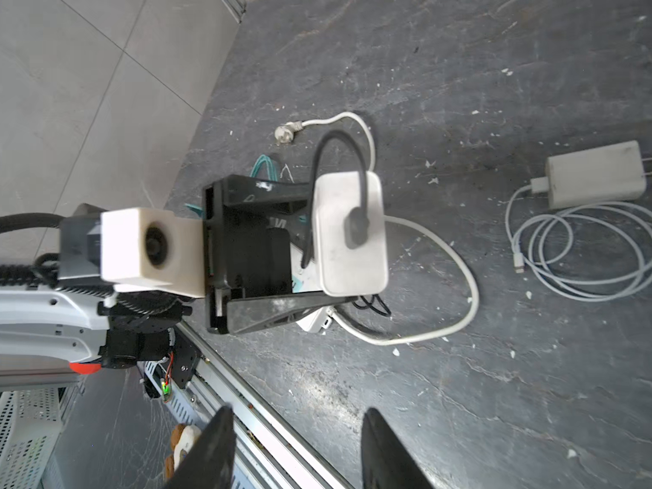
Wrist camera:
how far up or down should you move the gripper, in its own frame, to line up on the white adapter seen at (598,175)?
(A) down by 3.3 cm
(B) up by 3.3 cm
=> (B)
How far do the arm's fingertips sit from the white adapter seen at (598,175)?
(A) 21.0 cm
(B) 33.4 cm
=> (B)
